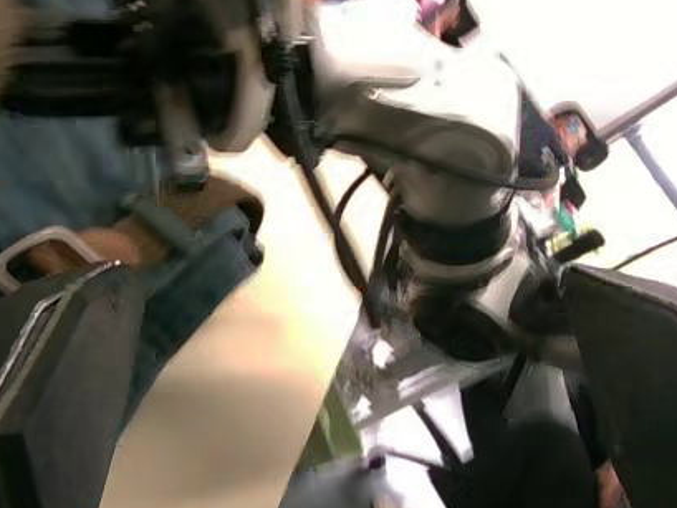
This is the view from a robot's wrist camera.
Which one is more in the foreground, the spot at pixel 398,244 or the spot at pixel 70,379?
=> The spot at pixel 70,379
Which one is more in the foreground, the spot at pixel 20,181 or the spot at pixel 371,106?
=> The spot at pixel 371,106
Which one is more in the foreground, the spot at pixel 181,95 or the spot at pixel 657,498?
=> The spot at pixel 657,498
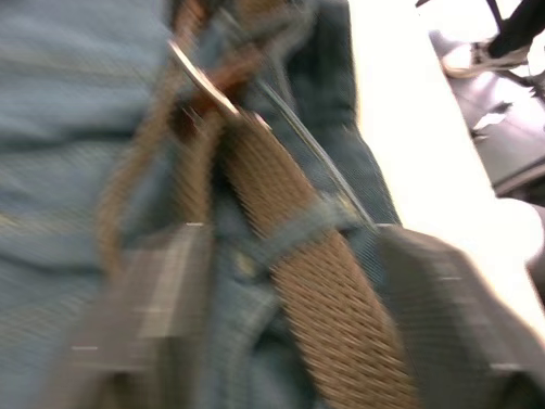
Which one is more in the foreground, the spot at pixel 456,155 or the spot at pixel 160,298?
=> The spot at pixel 160,298
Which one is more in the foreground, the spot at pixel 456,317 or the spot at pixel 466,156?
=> The spot at pixel 456,317
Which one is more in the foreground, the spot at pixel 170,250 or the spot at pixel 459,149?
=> The spot at pixel 170,250
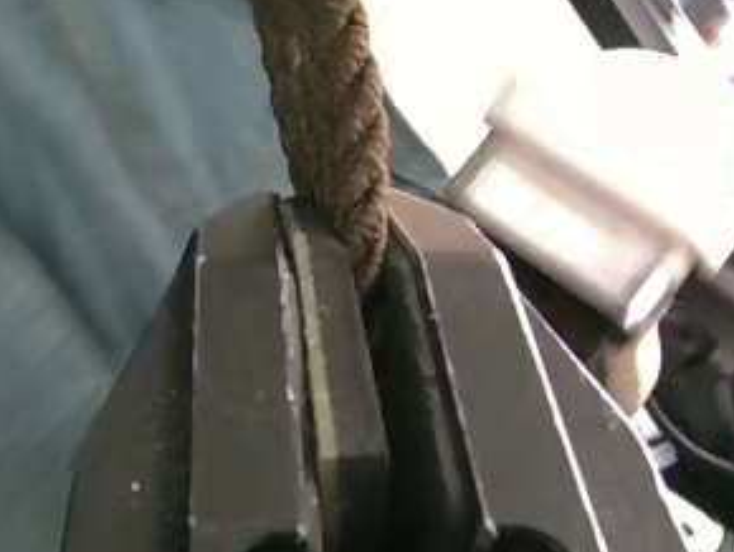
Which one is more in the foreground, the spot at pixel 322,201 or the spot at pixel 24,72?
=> The spot at pixel 322,201
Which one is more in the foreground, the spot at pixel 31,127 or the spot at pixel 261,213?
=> The spot at pixel 261,213
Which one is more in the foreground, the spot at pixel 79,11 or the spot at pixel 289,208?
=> The spot at pixel 289,208
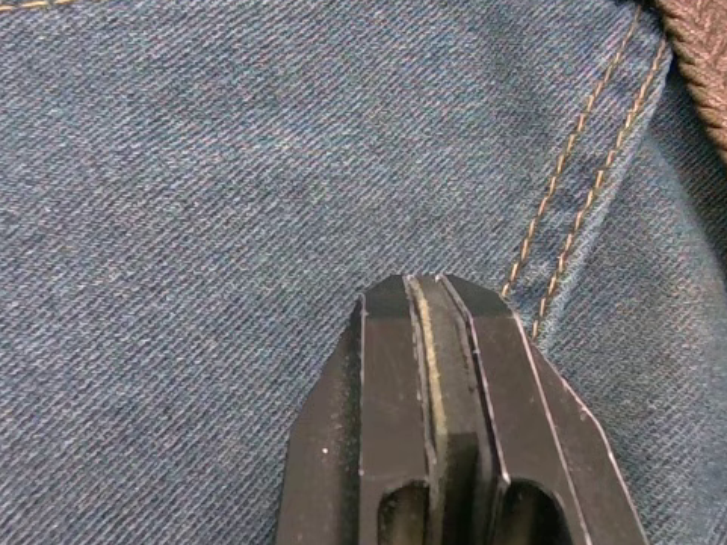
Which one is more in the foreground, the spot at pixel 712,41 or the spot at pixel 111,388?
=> The spot at pixel 111,388
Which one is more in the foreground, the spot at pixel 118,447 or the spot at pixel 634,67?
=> The spot at pixel 118,447
